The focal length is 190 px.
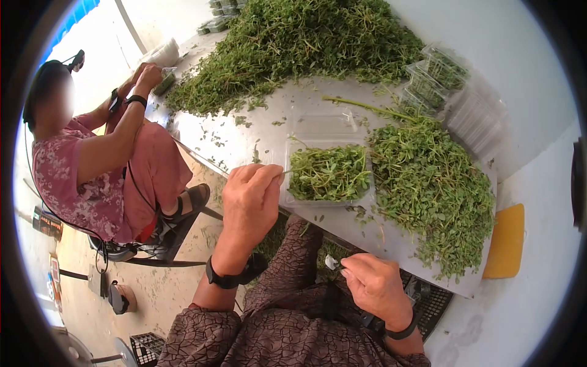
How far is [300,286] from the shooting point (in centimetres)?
41.5

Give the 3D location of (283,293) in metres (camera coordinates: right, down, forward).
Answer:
(-0.040, 0.258, 0.391)

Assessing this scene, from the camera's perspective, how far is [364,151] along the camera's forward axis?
0.275 meters

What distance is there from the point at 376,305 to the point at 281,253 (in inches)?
11.17

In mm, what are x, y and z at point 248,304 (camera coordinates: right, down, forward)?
(-136, 313, 405)

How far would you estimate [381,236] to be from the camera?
10.69 inches

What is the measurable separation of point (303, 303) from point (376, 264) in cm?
20.7

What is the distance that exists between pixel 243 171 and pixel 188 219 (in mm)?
590

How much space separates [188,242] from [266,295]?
0.862 m

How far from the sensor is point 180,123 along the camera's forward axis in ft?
1.273

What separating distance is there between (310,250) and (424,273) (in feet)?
0.882

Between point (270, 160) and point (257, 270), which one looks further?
point (270, 160)

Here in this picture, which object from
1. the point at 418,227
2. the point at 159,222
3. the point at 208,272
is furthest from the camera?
the point at 159,222

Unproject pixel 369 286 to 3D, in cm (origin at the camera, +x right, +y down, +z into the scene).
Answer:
(9.0, 13.2, 20.6)

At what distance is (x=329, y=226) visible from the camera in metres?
0.289

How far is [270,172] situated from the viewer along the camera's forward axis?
0.231 m

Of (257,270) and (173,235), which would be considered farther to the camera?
(173,235)

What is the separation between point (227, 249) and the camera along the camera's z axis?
22.4cm

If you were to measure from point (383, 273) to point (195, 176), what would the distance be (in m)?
1.246

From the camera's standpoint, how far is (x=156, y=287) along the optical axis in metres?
0.846

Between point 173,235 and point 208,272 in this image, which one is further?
point 173,235

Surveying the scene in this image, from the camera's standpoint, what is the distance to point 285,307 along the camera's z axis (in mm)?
333

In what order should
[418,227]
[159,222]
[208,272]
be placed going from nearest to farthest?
[208,272] < [418,227] < [159,222]
